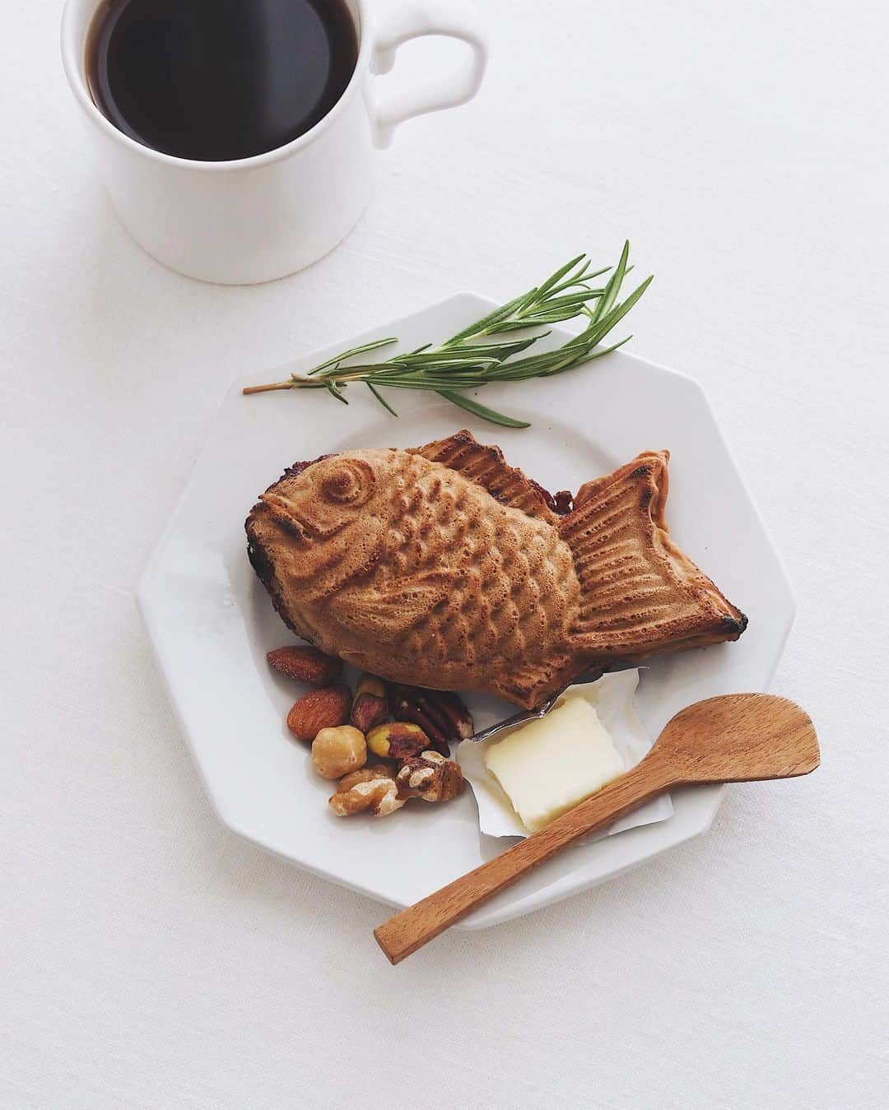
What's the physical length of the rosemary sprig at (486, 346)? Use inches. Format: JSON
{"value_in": 5.3}

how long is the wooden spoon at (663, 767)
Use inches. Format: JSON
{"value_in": 5.9}

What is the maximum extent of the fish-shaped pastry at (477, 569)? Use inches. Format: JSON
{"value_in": 6.1}

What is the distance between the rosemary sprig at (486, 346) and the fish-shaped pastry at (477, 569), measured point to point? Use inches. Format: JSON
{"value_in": 3.1}

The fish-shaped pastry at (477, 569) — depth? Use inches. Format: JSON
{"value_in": 21.5}

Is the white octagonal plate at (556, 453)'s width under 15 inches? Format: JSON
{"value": true}

